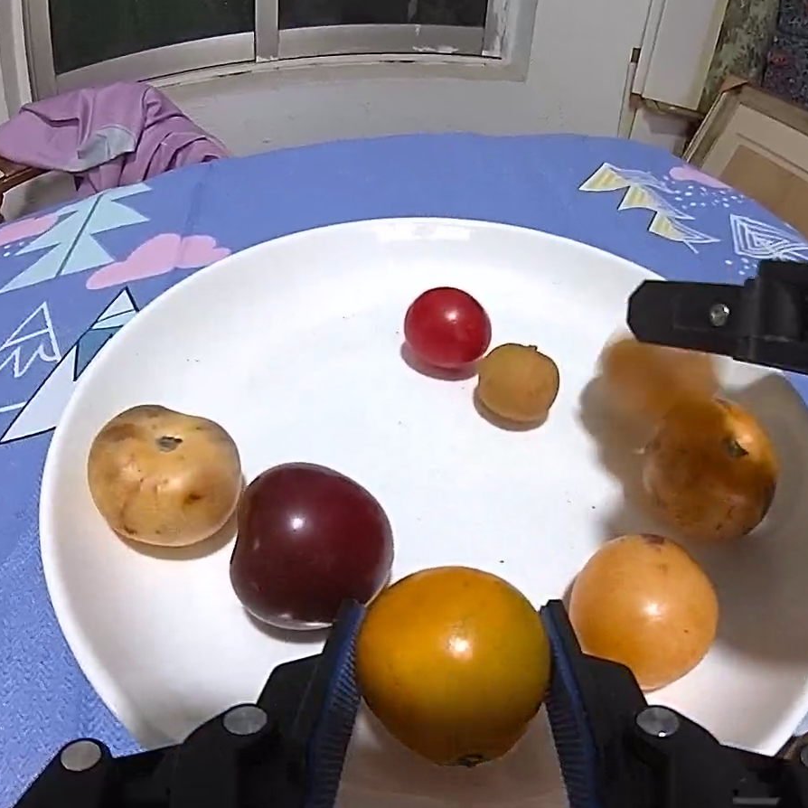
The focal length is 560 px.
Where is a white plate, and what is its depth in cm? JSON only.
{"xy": [296, 389], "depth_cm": 20.0}
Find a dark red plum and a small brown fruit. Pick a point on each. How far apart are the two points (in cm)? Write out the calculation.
Dark red plum: at (311, 543), depth ≈ 11.8 cm
Small brown fruit: at (516, 384), depth ≈ 18.3 cm
Offset in the image plane ≈ 6.9 cm
Depth offset = 18.3 − 11.8 = 6.5 cm
Distance = √(offset in the image plane² + depth offset²) = √(6.9² + 6.5²) = 9.5 cm
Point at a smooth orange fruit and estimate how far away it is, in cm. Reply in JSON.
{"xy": [643, 607], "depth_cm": 12.0}
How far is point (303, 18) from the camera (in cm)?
88.6
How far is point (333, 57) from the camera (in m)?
0.953
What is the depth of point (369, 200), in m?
0.323
